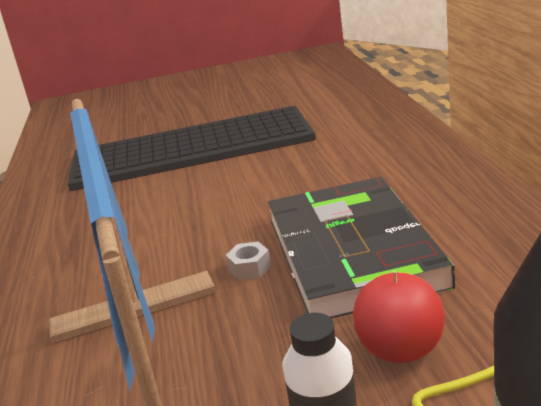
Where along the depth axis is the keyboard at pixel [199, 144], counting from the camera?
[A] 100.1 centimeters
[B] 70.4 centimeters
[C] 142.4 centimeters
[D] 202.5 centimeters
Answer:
A
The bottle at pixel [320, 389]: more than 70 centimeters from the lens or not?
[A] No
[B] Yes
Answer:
A
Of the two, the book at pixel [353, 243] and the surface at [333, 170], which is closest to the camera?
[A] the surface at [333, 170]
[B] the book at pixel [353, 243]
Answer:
B
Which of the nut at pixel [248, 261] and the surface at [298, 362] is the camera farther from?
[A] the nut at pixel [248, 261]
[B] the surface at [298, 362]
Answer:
A
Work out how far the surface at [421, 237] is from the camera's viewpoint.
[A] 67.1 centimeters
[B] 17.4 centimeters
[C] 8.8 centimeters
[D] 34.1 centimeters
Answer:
A
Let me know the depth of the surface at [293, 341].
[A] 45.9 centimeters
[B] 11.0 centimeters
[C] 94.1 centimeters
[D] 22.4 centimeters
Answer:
A
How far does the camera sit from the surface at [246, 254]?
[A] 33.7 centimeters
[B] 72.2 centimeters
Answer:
B
